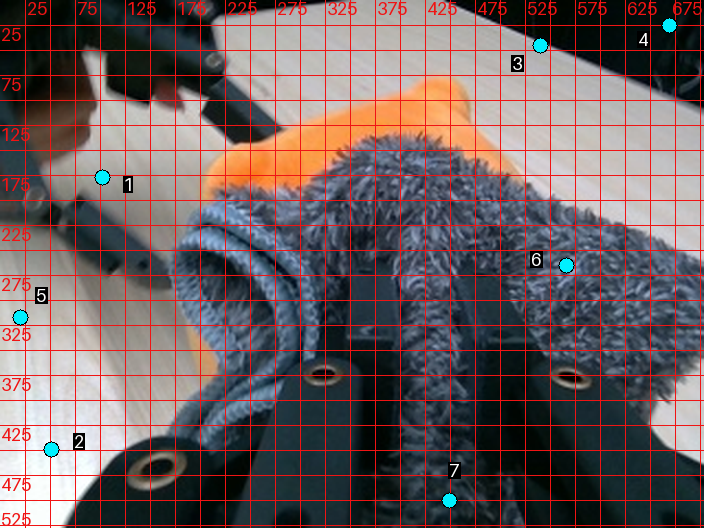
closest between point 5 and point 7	Point 7
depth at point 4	132.9 cm
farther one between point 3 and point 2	Point 3
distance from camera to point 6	10.4 cm
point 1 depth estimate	31.1 cm
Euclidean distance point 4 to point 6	165.1 cm
